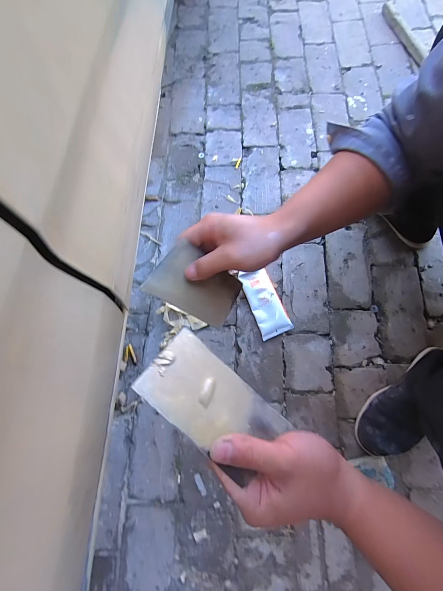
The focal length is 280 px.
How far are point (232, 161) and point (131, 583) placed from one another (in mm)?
961

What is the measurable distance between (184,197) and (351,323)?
0.548 m

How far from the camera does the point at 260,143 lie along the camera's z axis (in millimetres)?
781

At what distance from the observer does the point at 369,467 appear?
57.2 centimetres

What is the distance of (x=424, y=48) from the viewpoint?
0.794 metres

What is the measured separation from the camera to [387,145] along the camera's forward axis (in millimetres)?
308

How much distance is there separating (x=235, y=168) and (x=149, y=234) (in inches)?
12.07

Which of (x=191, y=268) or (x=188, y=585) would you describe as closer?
(x=191, y=268)

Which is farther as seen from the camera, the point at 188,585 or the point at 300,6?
the point at 300,6

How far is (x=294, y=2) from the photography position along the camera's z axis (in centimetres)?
88.8

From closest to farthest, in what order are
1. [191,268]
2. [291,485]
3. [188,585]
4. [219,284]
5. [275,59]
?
[291,485] < [191,268] < [219,284] < [188,585] < [275,59]

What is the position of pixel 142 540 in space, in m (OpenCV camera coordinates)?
(-0.149, 0.467, 0.594)

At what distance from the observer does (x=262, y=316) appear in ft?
2.176

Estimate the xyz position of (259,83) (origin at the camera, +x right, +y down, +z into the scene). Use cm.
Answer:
(12.3, -68.3, 82.9)

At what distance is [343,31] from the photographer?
0.830 m

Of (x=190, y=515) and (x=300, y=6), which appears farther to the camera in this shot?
(x=300, y=6)

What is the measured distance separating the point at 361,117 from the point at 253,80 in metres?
0.363

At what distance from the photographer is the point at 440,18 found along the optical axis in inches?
30.91

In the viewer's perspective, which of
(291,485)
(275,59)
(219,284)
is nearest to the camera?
(291,485)

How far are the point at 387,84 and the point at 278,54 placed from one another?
1.188 ft

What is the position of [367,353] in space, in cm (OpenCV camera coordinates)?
(33.6, 12.9, 62.9)

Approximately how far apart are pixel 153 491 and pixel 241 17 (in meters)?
1.426

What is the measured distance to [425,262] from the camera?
0.648 m
